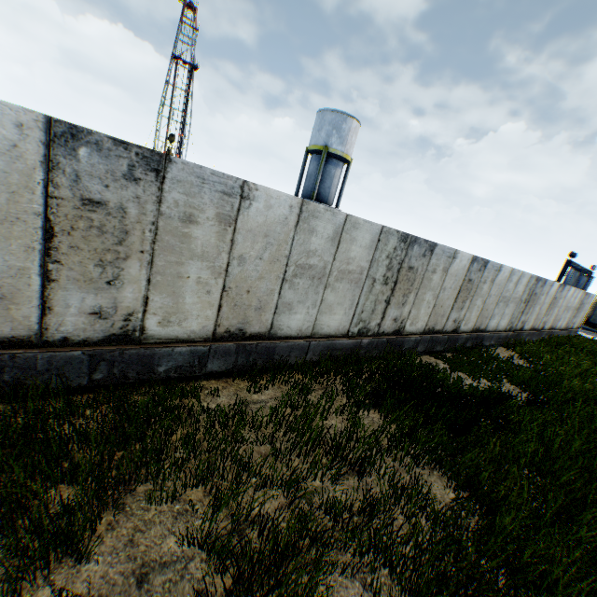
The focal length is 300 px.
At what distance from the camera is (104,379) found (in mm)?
4746

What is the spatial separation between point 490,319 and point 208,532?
13635 mm

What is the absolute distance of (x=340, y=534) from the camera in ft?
11.4

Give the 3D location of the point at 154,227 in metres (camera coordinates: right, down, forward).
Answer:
(-2.12, -1.05, 4.39)

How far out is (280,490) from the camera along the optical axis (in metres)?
3.99

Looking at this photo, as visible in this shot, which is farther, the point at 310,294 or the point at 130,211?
the point at 310,294

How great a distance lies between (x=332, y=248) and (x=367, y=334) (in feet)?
9.89

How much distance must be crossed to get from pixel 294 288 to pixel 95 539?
4.63 metres

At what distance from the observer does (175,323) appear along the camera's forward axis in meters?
5.11

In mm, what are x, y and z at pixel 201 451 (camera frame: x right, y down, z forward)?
(-1274, 2006, 3902)

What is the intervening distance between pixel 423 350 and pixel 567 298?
15.3 meters

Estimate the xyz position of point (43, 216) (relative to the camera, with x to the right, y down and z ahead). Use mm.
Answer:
(-3135, -1003, 3668)

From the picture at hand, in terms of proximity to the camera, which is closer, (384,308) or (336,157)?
(384,308)

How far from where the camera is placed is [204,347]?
5547 millimetres

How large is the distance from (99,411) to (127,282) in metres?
1.97

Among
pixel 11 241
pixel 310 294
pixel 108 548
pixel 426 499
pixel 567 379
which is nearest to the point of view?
pixel 108 548

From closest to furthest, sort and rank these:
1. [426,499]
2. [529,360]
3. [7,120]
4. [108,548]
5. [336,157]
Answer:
[108,548], [7,120], [426,499], [529,360], [336,157]

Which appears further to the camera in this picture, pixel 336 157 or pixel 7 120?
pixel 336 157

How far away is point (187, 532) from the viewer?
9.74 feet

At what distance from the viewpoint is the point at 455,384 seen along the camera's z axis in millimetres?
7762

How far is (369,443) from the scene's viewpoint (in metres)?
5.02

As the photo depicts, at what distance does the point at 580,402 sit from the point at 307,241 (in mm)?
10040

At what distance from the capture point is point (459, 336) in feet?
38.4
